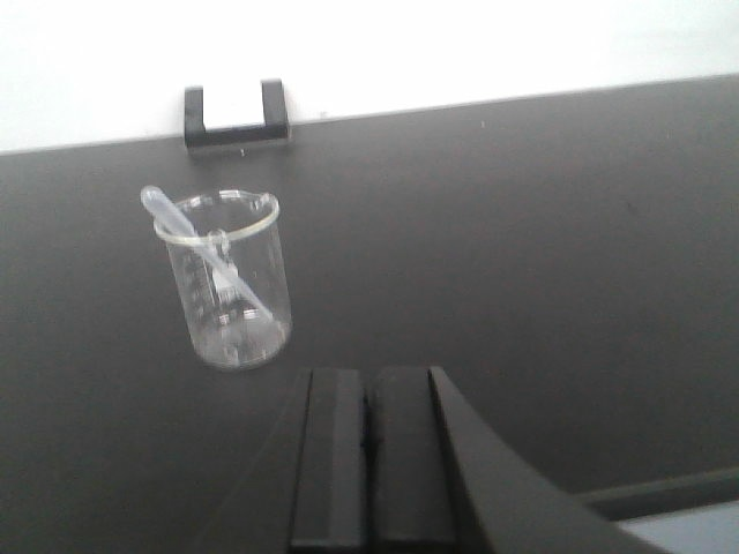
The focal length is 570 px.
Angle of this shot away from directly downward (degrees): 60
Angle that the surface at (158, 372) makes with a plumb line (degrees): 90
